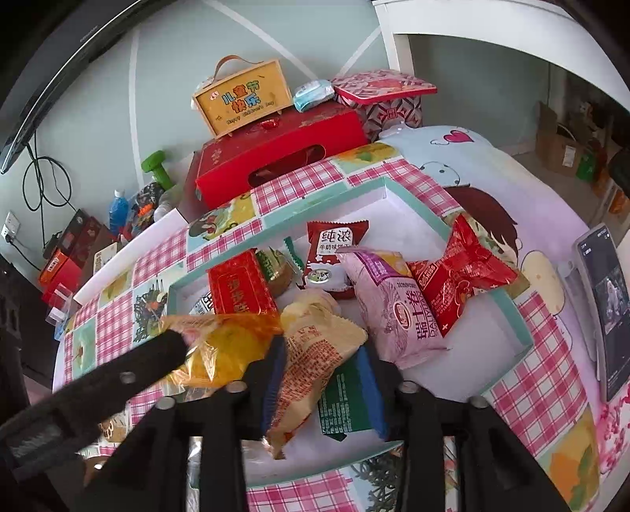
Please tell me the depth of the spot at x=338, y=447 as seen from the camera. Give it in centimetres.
I'd say 14.7 cm.
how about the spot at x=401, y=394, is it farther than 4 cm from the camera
yep
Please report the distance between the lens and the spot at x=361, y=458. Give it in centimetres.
Somewhere near 12.3 cm.
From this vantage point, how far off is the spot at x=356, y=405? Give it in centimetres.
About 13.8 cm.
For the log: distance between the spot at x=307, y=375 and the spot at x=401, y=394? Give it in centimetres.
They're about 5.8 cm apart.
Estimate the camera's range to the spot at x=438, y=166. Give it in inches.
Its depth is about 10.5 in.
